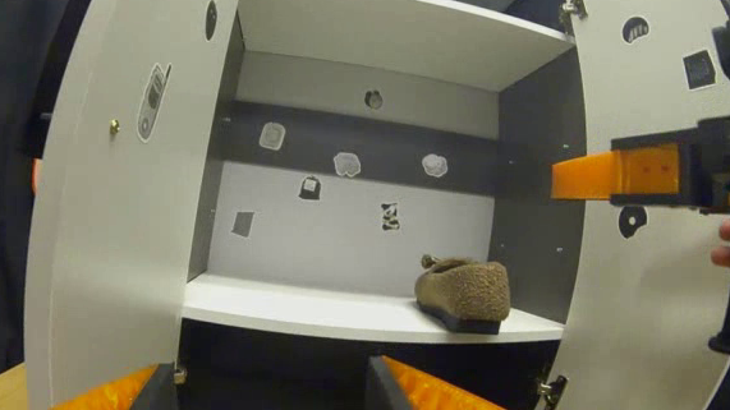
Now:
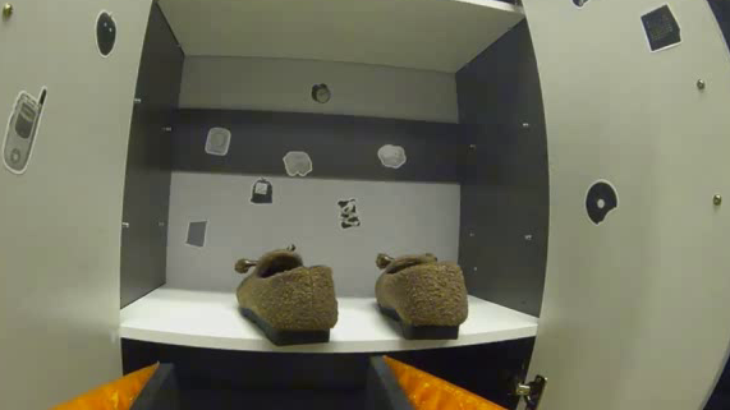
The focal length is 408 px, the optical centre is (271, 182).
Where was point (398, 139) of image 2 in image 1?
[441, 150]
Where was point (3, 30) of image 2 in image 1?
[152, 0]
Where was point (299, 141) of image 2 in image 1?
[350, 143]
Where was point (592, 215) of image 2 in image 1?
[623, 231]
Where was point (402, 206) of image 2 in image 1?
[440, 213]
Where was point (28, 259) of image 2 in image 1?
[138, 230]
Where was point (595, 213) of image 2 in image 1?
[626, 230]
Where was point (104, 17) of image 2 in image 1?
[211, 3]
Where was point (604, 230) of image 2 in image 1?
[632, 246]
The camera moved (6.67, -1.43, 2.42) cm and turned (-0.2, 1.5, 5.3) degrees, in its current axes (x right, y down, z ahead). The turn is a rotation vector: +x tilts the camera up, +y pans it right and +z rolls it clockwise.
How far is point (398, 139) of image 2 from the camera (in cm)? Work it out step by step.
In image 1: (441, 150)
Lens distortion: too large to triangulate
Depth ≈ 71.7 cm
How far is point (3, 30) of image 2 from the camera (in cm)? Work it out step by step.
In image 1: (152, 0)
Lens distortion: too large to triangulate
Depth ≈ 17.9 cm
